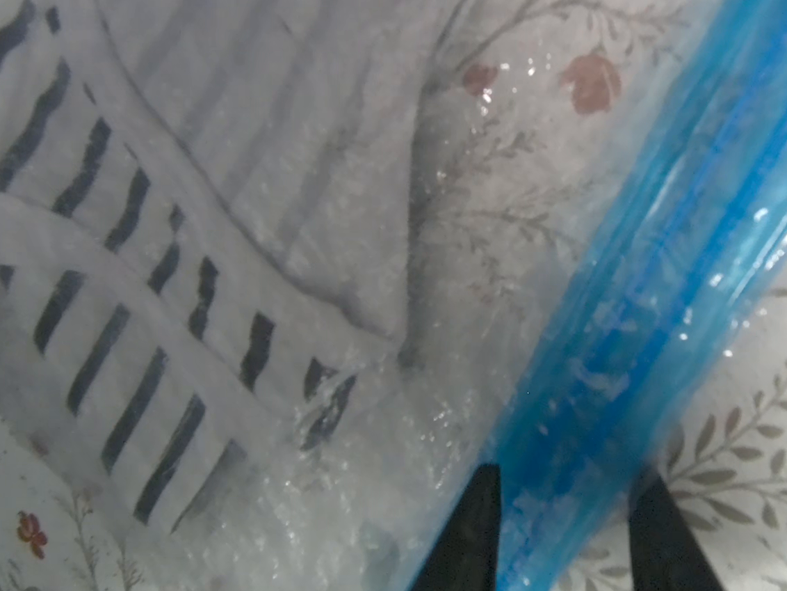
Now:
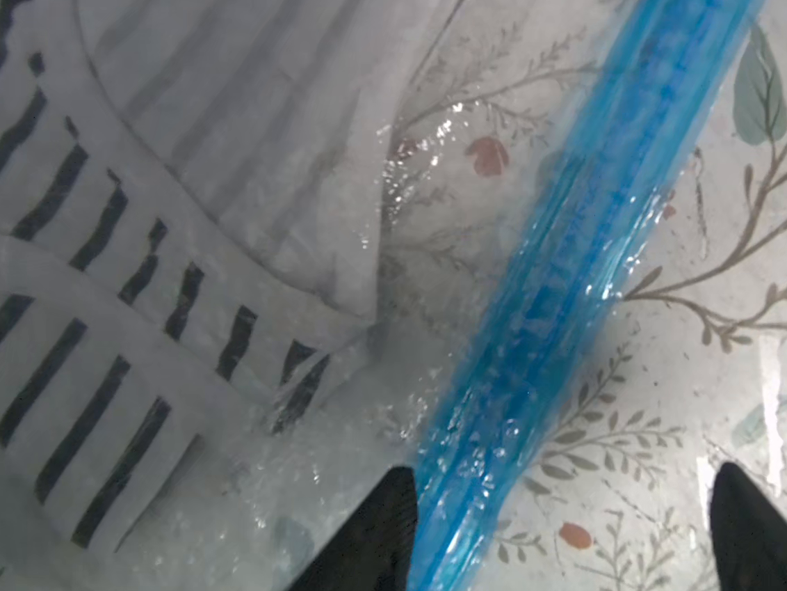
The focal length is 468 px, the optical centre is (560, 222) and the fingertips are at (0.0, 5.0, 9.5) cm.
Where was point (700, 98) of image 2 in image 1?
out of view
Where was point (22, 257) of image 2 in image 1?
[62, 237]
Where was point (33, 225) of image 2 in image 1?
[70, 201]
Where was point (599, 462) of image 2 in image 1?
[755, 514]
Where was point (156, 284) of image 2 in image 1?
[178, 275]
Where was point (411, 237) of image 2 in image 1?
[491, 201]
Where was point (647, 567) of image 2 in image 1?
out of view
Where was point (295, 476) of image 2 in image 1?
[326, 499]
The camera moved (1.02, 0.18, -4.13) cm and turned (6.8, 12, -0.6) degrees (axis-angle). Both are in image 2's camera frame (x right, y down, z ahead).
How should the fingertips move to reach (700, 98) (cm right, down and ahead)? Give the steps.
Same point in image 1: out of view, so can't triangulate
Depth by eye ≈ 12.9 cm
Right of the camera ≈ 3.9 cm
Down from the camera ≈ -3.2 cm
Offset = (right, down, depth) - fingertips = (3.9, -3.2, 12.9) - (0.0, 5.0, 9.5) = (3.9, -8.2, 3.4) cm
If I closed now, would that point be between the fingertips? no
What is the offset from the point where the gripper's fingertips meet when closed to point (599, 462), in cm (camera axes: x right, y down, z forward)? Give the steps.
Same point in image 1: (755, 514)
Lens distortion: small
Without the rotation = (755, 514) rotated by (-6.8, -12, 0.6) degrees = (656, 577)
Shift in y = 577 - 462 = 115 px
Pixels from centre = 577 - 222 = 355 px
Depth = (focal length × move down - pixels from centre × move ahead) / shift = (468 × 0.18 - 355 × (-4.13)) / 115 = (84.24 - (-1466.15)) / 115 = 1550.39 / 115 = 13.5 cm
Right of the camera ≈ 1.1 cm
Down from the camera ≈ 6.5 cm
Offset = (right, down, depth) - fingertips = (1.1, 6.5, 13.5) - (0.0, 5.0, 9.5) = (1.1, 1.5, 4.0) cm
If I closed now, would that point be between the fingertips? no
